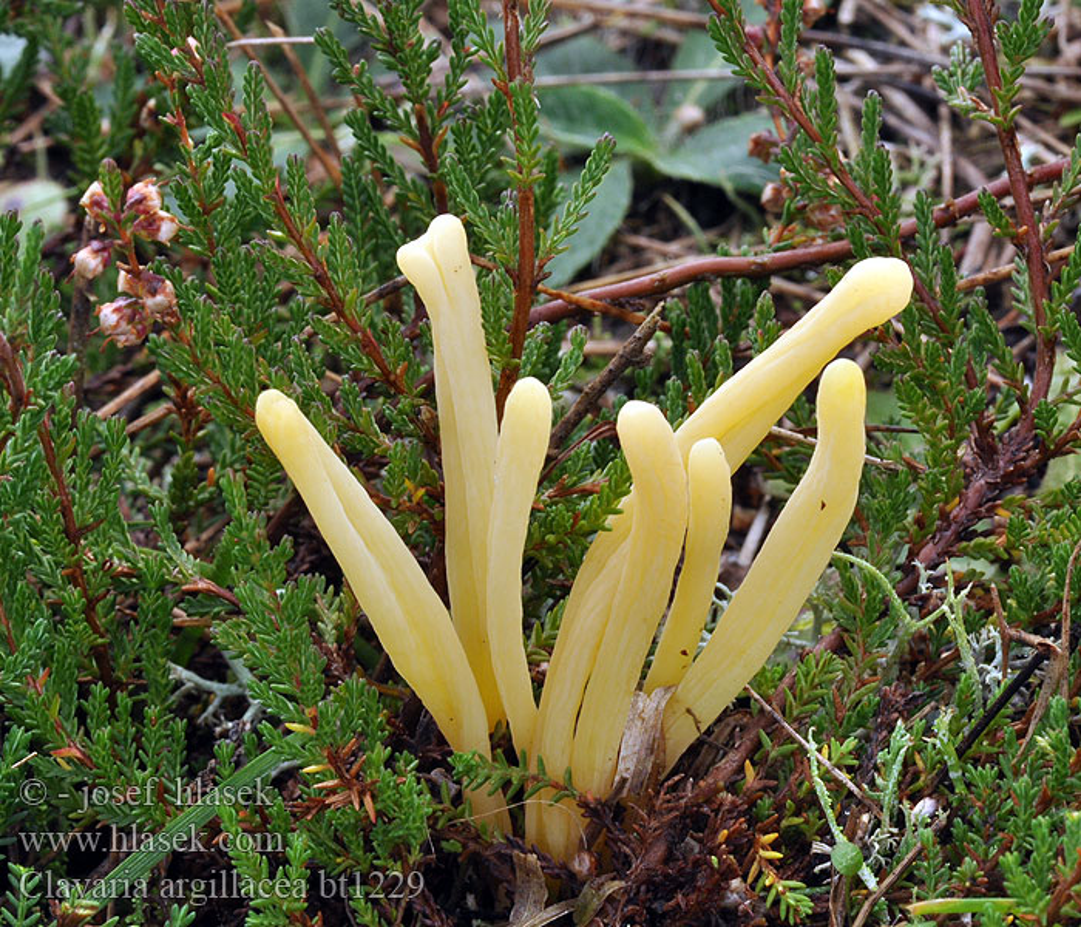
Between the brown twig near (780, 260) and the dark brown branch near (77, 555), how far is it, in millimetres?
Somewhere around 79 mm.
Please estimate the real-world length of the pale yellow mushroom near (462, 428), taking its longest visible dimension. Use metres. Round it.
My estimate is 0.04 m.
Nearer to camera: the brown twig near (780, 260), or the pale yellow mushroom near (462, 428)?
Looks like the pale yellow mushroom.
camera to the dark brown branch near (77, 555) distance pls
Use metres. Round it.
Its depth is about 0.16 m.
